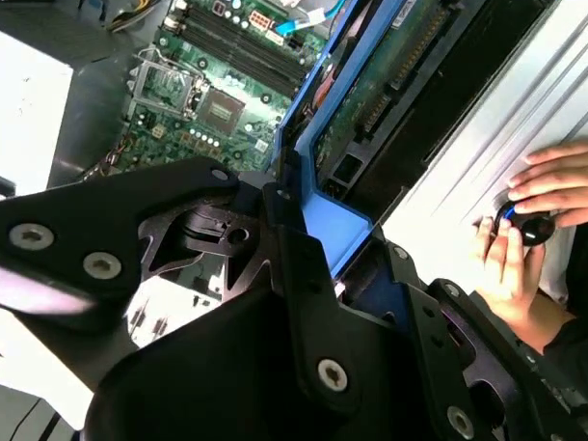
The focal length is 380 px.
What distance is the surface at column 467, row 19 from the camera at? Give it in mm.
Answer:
Approximately 101mm
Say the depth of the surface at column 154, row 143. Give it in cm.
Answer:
Approximately 43.9cm
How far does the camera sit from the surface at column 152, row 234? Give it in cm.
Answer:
Approximately 9.0cm
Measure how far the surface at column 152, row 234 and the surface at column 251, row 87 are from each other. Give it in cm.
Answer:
Approximately 34.8cm
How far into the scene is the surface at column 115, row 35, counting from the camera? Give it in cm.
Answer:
Approximately 36.7cm
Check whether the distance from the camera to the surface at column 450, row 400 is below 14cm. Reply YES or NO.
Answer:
YES
